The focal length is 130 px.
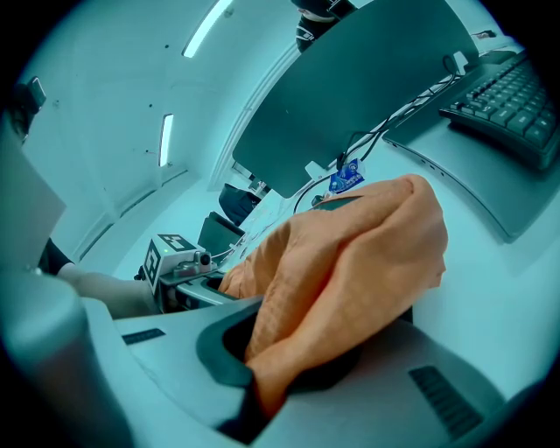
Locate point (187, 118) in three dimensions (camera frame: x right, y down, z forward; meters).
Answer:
(-1.984, -2.299, 1.969)

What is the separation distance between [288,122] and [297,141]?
5.4cm

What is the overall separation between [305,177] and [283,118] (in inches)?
6.85

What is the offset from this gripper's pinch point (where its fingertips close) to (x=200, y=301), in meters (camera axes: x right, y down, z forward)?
(-0.084, 0.031, 0.018)

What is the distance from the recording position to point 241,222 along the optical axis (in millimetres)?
1558

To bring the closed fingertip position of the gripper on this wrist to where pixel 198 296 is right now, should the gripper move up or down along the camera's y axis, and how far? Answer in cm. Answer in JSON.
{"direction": "down", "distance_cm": 2.6}

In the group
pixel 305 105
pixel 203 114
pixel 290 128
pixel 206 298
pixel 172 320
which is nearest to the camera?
pixel 172 320

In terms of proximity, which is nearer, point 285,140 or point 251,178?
point 285,140

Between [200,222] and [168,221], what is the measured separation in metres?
0.753

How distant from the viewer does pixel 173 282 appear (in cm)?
13.2

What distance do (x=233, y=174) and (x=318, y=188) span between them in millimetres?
3703

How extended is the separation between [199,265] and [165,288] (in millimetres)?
61

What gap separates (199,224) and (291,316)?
3.411m

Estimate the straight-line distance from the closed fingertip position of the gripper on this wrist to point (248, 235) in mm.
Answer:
612

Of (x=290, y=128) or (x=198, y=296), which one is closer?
(x=198, y=296)

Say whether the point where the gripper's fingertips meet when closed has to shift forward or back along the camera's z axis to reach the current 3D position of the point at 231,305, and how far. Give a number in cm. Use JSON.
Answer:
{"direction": "back", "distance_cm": 3.2}

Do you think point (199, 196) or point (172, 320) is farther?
point (199, 196)

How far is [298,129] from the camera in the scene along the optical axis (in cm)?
28.7

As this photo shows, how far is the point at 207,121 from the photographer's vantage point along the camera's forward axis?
226.1 centimetres

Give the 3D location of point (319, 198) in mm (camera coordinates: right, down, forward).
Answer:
(71, -54, 238)

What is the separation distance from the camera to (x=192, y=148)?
8.971ft

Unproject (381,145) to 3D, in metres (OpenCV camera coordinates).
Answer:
(0.208, -0.169, 0.210)

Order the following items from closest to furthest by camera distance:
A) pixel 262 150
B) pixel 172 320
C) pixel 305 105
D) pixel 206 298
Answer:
pixel 172 320
pixel 206 298
pixel 305 105
pixel 262 150

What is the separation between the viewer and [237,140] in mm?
2618

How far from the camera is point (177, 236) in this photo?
19.6cm

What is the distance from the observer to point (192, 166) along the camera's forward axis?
10.222 ft

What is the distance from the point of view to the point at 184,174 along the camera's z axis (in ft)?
10.183
